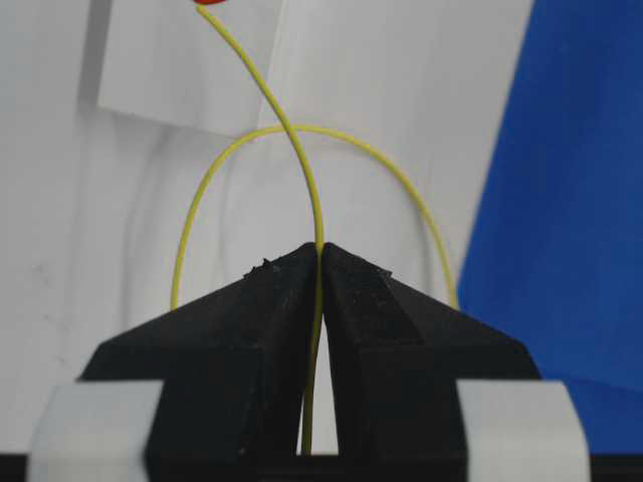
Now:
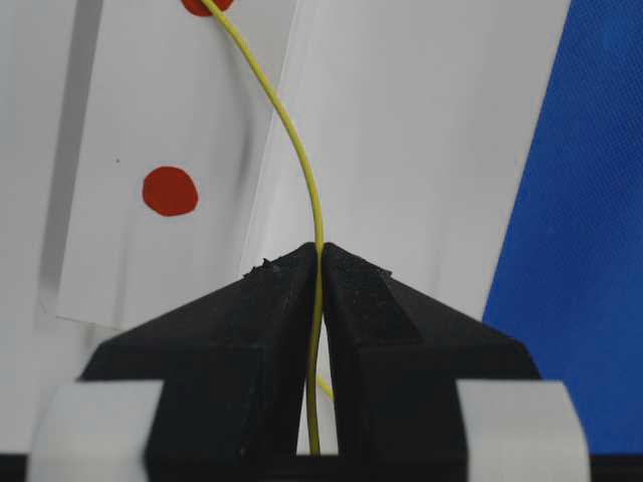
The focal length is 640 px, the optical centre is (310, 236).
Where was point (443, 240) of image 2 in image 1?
[458, 60]
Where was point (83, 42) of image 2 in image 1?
out of view
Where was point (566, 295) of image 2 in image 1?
[575, 116]
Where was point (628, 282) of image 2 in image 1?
[633, 102]
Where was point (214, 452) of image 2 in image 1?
on the gripper
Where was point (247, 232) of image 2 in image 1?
[278, 30]
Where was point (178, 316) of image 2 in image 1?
on the gripper
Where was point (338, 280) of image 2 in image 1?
on the gripper
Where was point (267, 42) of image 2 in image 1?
out of view
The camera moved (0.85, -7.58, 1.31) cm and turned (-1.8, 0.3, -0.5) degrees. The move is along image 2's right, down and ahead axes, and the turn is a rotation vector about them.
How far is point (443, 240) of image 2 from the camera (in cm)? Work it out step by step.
In image 1: (458, 60)
Lens distortion: small
With the camera's turn undone = (458, 60) rotated by (1.8, -0.3, 0.5) degrees = (457, 40)
Disparity in y = 40 - 240 = -200 px
Pixels from centre = 40 - 236 = -196 px
Depth = (focal length * move down - pixels from centre * move ahead) / disparity = (640 * (-7.58) - (-196) * 1.31) / (-200) = (-4851.2 - (-256.76)) / (-200) = -4594.44 / (-200) = 23.0 cm
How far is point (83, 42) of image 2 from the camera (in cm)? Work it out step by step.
In image 1: out of view, so can't triangulate
Estimated depth ~ 20.4 cm
